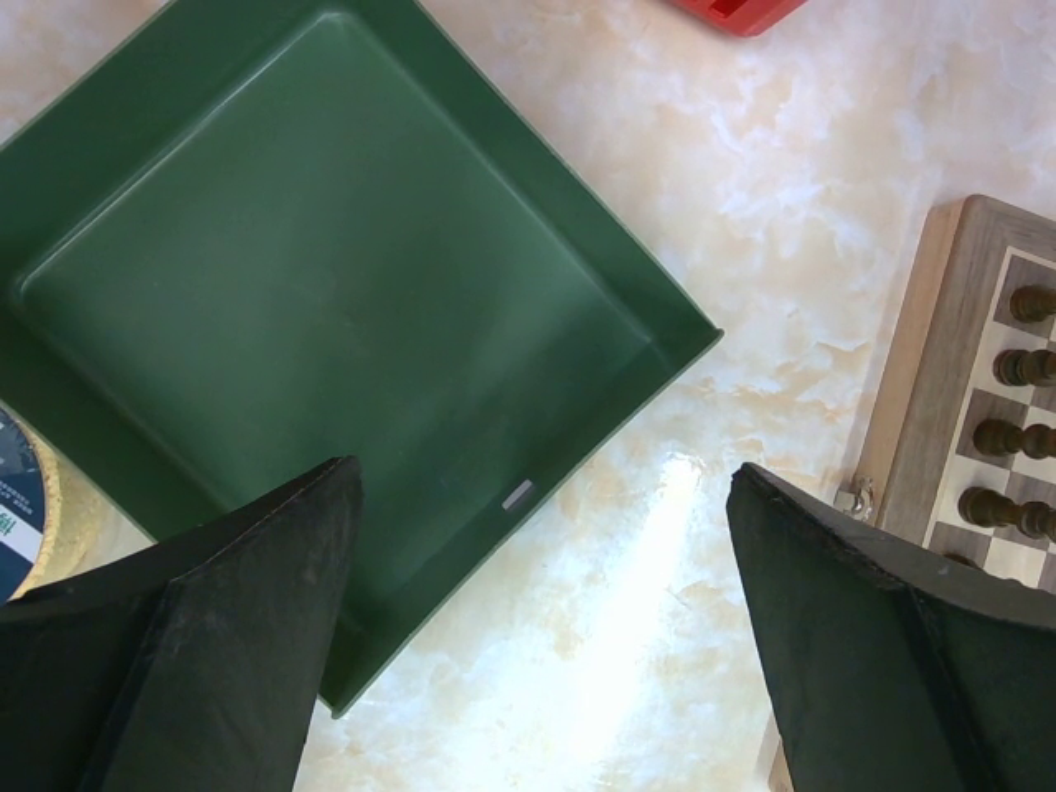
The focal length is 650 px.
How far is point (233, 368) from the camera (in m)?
0.258
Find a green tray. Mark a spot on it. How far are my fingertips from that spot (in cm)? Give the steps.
Where the fingertips would meet: at (540, 480), depth: about 14.9 cm
Green tray: at (332, 281), depth: about 26.2 cm
Forward = object depth - fingertip depth = 26.2 - 14.9 = 11.3 cm
Right of the fingertips: about -8.4 cm
Down from the fingertips: about -6.6 cm
Distance = sqrt(forward^2 + right^2 + down^2) = sqrt(11.3^2 + (-8.4)^2 + (-6.6)^2) = 15.6 cm
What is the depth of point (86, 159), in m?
0.222
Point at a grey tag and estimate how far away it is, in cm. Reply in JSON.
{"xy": [520, 492], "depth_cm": 24.9}
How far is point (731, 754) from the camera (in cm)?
29.8
